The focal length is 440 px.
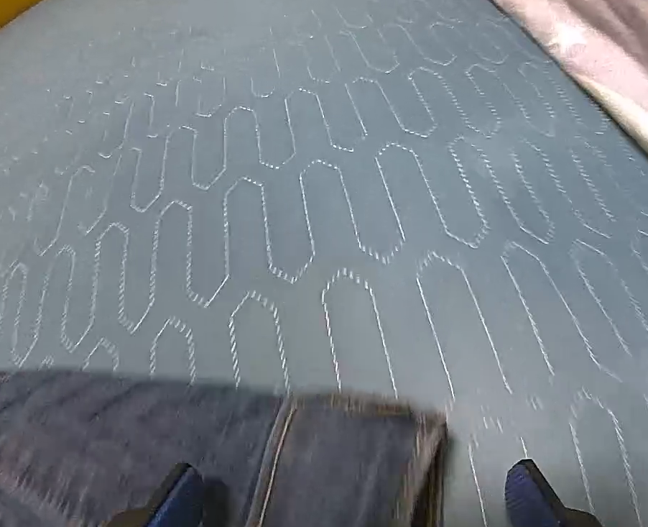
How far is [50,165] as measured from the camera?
0.934 feet

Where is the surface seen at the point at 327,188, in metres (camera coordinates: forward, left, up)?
(0.204, -0.002, 0.035)

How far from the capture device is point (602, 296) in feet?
0.490

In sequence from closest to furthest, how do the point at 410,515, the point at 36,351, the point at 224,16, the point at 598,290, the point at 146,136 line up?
1. the point at 410,515
2. the point at 598,290
3. the point at 36,351
4. the point at 146,136
5. the point at 224,16

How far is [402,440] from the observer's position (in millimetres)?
107

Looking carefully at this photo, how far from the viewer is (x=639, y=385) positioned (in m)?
0.127

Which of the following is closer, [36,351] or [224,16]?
[36,351]

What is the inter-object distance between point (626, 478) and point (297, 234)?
16.2 centimetres

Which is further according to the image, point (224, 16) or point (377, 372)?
point (224, 16)

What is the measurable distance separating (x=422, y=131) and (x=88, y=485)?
214 mm

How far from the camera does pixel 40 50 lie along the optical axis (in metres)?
0.531

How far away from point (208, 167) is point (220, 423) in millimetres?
152

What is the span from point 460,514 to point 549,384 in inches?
2.16

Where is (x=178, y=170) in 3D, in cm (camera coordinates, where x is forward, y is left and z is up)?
(23.6, 8.1, 5.4)

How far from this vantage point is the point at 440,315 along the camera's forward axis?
6.18 inches

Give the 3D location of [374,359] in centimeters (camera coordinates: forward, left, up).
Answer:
(15.2, -1.8, -3.4)

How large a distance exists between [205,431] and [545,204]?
0.165 meters

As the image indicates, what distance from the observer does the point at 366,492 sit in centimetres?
10.1

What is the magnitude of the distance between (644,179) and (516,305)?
113 millimetres

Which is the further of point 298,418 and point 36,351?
point 36,351

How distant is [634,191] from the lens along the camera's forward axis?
0.580 feet

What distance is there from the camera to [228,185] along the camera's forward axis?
0.716 ft

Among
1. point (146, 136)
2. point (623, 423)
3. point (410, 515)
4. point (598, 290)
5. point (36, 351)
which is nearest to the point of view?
point (410, 515)
